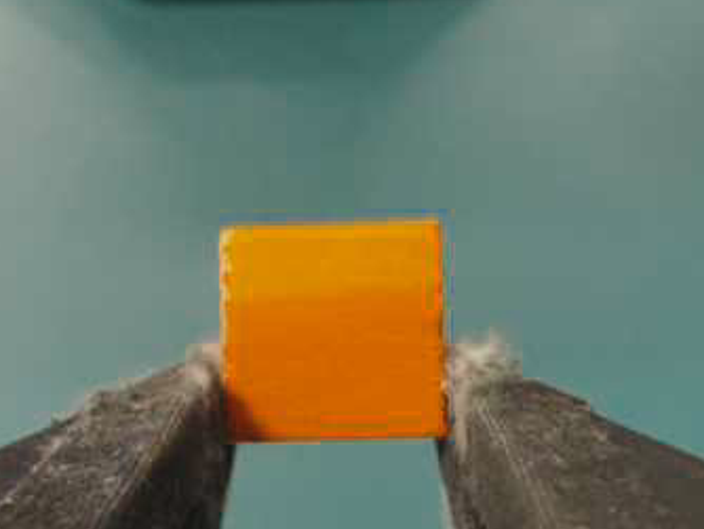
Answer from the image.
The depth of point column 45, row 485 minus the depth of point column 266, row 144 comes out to -0.193 m.
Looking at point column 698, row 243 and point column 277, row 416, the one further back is point column 698, row 243.
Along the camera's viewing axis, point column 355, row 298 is 0.156 m out.
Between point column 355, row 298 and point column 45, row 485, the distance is 0.054 m.
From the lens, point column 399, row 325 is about 0.156 m away.
